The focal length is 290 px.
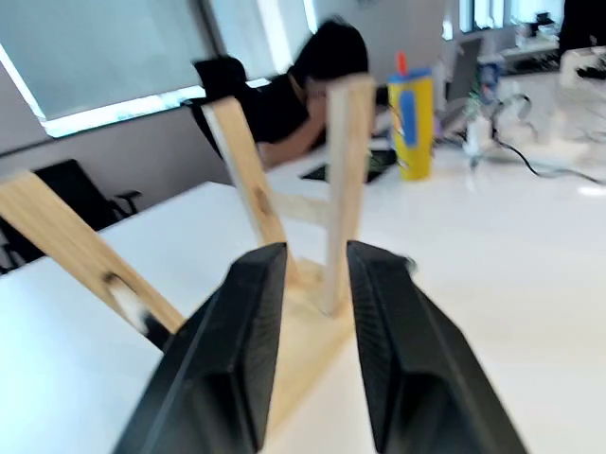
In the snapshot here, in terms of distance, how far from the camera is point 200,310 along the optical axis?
0.218 feet

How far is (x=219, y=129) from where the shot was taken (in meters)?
0.270

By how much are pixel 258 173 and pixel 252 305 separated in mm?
252

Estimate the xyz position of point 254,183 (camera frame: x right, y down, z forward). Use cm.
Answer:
(-5.4, -5.9, 29.7)

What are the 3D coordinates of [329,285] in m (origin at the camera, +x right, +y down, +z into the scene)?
(0.023, 0.046, 0.297)

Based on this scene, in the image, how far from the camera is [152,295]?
203 millimetres

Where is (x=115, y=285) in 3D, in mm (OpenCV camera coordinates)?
(-123, 28, 185)

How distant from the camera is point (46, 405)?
1.063 feet

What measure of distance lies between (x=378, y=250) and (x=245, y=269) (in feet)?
0.125

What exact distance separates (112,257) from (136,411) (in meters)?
0.162

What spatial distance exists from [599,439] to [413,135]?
0.536 metres

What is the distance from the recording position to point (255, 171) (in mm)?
296

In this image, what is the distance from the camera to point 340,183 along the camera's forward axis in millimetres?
222

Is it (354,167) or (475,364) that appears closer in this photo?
(475,364)

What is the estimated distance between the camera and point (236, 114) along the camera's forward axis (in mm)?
276

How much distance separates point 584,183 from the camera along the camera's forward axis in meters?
0.495

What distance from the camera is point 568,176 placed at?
0.528 meters

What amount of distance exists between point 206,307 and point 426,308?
0.163 feet

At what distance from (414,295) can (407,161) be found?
0.624 meters
